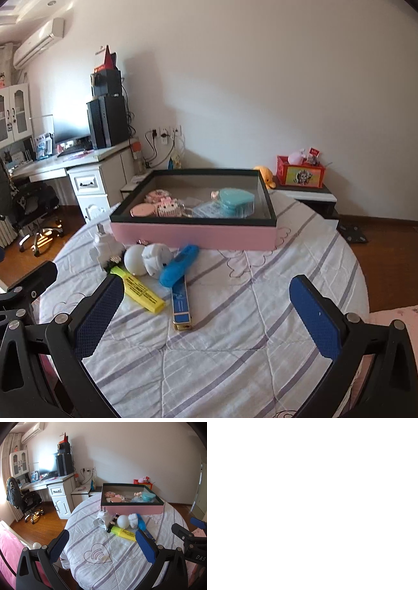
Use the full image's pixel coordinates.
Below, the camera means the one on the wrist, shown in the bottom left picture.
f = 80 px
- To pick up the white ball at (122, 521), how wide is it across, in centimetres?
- Close to 3.8 centimetres.
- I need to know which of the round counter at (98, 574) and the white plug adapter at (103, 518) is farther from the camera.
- Farther: the white plug adapter
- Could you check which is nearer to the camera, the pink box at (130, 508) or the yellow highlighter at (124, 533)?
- The yellow highlighter is closest.
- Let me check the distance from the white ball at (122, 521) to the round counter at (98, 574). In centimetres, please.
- 16.6 centimetres
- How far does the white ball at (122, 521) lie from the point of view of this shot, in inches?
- 9.3 inches or so.
